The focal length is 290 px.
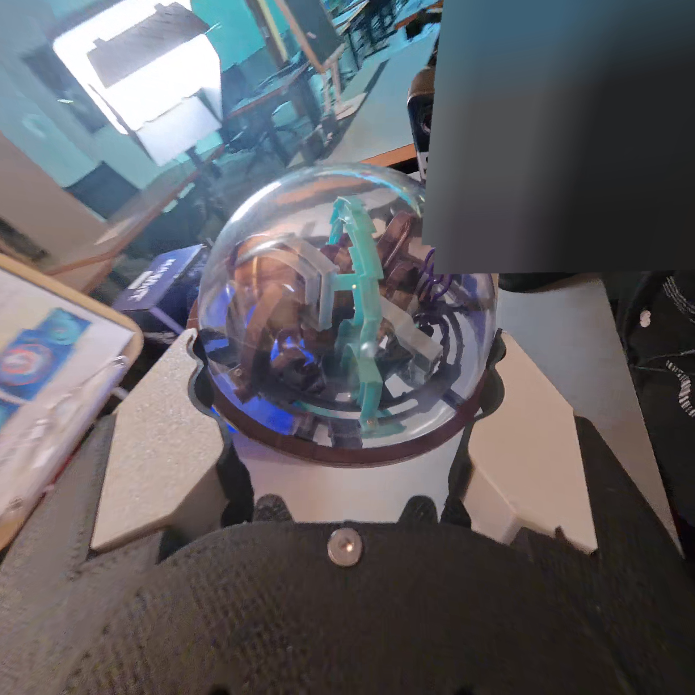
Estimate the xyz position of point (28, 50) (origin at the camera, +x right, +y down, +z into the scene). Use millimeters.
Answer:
(-3615, -3368, 3307)

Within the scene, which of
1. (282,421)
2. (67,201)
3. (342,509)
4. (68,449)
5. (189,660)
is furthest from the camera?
(67,201)

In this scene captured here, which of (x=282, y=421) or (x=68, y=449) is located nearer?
(x=282, y=421)

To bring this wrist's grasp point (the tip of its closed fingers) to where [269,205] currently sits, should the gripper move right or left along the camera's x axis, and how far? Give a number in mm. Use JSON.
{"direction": "left", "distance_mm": 33}

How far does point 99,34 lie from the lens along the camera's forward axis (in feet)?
1.344

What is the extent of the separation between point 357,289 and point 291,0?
131.5 cm

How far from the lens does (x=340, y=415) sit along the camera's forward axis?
4.69 inches

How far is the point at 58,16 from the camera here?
350.3 centimetres

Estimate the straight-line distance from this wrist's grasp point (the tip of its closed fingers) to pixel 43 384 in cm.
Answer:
45.2

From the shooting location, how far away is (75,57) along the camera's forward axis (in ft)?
1.354

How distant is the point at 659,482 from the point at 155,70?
85.1 centimetres

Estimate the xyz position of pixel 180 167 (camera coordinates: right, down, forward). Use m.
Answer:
(-1.227, -1.323, 2.142)

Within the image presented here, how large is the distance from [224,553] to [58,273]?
7.781ft

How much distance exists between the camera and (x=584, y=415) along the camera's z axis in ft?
0.999

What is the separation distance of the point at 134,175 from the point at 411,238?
224.76 inches

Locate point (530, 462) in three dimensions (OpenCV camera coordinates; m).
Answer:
(0.043, 0.027, 0.069)

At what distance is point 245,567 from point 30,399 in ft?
1.611

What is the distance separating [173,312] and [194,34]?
1.358 ft

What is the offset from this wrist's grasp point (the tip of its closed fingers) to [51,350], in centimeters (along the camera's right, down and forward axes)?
(-39.5, 1.9, 23.7)

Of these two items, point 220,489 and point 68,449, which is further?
point 68,449

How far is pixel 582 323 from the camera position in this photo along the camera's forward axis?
1.183 feet

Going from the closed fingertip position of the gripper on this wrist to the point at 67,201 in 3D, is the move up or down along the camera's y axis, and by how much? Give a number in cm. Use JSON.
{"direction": "up", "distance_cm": 185.9}

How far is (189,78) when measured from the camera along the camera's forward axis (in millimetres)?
611

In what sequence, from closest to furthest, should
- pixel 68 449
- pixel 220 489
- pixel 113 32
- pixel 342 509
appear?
pixel 220 489, pixel 342 509, pixel 68 449, pixel 113 32

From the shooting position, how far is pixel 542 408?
84mm

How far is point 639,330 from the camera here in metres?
0.313

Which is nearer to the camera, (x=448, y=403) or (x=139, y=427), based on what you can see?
(x=139, y=427)
